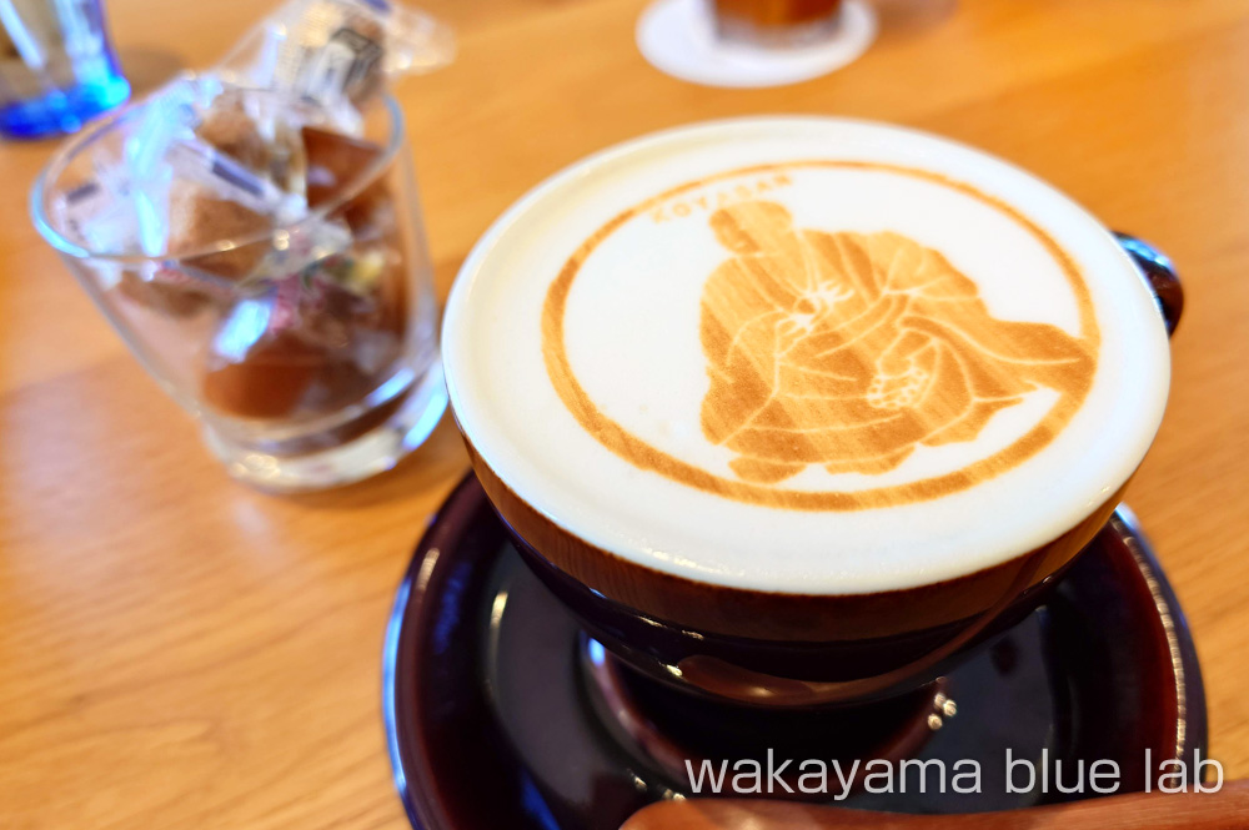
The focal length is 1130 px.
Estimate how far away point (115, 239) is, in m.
0.239
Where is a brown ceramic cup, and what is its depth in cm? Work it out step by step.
Location: (763, 614)
Edge pixels: (459, 424), (1133, 469)
Span in the image = √((1133 - 459)² + (469 - 424)²) = 676 px
True span ≈ 9.3 cm
Distance from the camera = focal length × true span / span in the image = 1130 × 9.3 / 676 = 15.5 cm
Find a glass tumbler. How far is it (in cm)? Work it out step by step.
Location: (275, 325)
Edge pixels: (43, 175), (444, 407)
Span in the image = √((444 - 43)² + (407 - 175)²) = 463 px
True span ≈ 10.1 cm
Distance from the camera = focal length × true span / span in the image = 1130 × 10.1 / 463 = 24.7 cm
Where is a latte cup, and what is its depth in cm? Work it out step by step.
Location: (803, 397)
Edge pixels: (454, 407), (1163, 392)
Span in the image = √((1163 - 454)² + (407 - 392)²) = 709 px
True span ≈ 10.4 cm
Distance from the camera = focal length × true span / span in the image = 1130 × 10.4 / 709 = 16.6 cm
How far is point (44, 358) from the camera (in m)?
0.286
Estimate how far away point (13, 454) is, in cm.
26.2
